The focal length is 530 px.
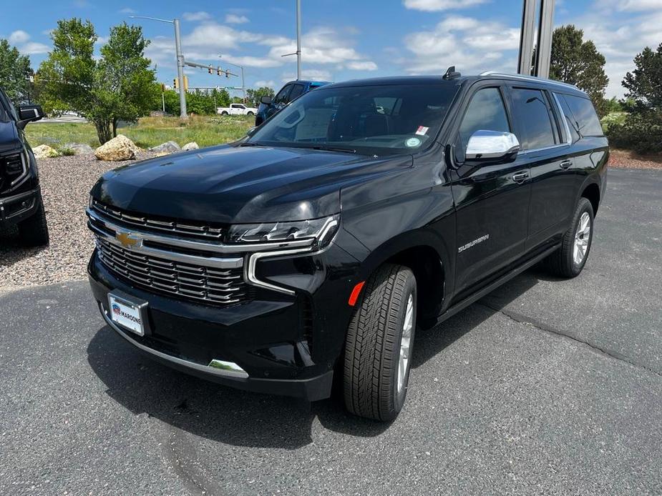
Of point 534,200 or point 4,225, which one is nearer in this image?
point 534,200

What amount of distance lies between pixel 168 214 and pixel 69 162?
38.2 ft

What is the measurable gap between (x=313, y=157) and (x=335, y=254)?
0.94m

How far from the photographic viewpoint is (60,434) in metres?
2.70

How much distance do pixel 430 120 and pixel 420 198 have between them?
74 cm

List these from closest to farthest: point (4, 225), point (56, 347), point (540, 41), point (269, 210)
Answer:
1. point (269, 210)
2. point (56, 347)
3. point (4, 225)
4. point (540, 41)

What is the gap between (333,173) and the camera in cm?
259

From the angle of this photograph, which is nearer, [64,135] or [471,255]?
[471,255]

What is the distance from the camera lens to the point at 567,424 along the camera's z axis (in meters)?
2.80

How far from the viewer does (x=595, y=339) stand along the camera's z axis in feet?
12.7

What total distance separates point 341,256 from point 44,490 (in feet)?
5.40

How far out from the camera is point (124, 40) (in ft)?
58.3

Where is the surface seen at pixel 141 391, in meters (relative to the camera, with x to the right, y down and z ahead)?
(-1.11, 0.84, 3.09)

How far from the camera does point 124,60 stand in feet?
58.5

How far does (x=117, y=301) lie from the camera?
2.67 meters

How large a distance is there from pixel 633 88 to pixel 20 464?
2093cm

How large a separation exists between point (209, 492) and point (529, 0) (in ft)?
41.6

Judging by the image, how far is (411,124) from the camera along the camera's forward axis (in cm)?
328

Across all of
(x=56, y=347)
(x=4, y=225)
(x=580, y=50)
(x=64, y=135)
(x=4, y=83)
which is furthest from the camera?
(x=4, y=83)

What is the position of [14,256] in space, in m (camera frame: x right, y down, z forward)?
(-3.41, 0.10, 5.69)

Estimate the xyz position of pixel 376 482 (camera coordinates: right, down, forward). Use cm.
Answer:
(20, 105, 236)

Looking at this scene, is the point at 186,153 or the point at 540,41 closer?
the point at 186,153

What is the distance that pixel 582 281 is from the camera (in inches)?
206
